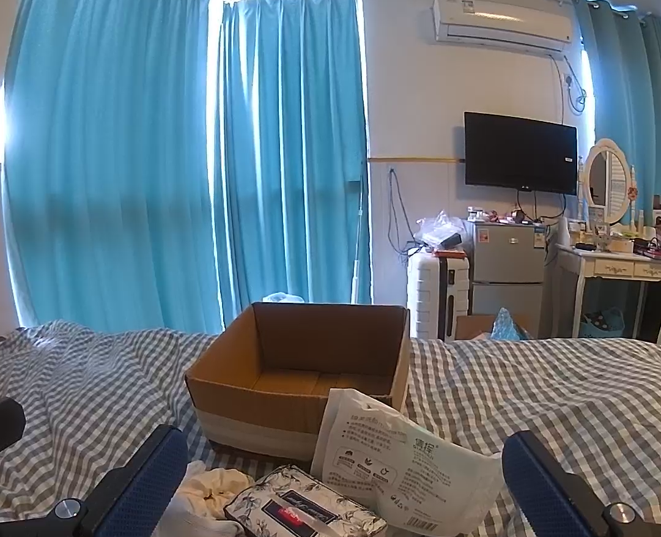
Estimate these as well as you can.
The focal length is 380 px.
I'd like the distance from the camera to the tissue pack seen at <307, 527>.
0.23m

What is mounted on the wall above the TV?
A white air conditioner.

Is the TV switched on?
No, its screen is dark.

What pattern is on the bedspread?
A checkered pattern.

